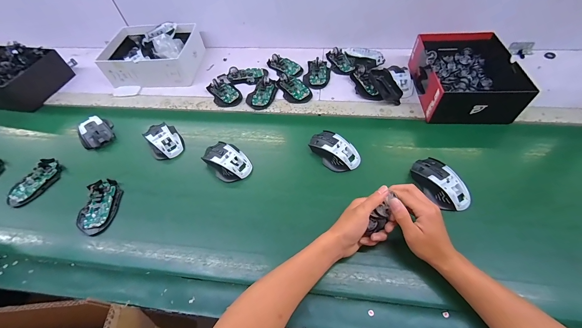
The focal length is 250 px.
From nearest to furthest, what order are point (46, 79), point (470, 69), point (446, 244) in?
point (446, 244) < point (470, 69) < point (46, 79)

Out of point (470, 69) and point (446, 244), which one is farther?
point (470, 69)

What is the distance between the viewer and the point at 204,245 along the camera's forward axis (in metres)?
0.46

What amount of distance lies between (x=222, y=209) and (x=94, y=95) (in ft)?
1.89

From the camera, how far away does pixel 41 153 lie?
2.022 ft

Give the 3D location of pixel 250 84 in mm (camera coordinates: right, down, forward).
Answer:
(-115, -226, 724)

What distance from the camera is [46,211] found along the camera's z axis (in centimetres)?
52.7

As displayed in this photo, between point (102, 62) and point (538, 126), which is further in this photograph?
point (102, 62)

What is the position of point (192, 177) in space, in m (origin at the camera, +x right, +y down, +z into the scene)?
(-0.214, 0.029, 0.550)

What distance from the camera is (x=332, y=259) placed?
392 millimetres

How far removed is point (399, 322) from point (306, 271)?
158 millimetres

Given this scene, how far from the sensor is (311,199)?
506 mm

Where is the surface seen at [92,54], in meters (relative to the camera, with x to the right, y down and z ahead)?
(-0.713, -0.395, 0.908)

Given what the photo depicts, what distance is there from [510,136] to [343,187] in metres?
0.42

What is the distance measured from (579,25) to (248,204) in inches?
48.30

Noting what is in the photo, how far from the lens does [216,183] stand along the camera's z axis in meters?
0.53

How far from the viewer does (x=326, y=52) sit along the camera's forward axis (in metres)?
0.78

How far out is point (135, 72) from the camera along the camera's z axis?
2.329 feet

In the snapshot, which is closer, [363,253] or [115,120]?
[363,253]

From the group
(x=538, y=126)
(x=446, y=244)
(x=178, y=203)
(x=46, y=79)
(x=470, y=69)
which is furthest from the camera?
(x=46, y=79)

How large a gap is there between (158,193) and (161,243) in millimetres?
115

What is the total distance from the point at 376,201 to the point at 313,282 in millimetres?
154

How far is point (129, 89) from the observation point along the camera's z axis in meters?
0.73
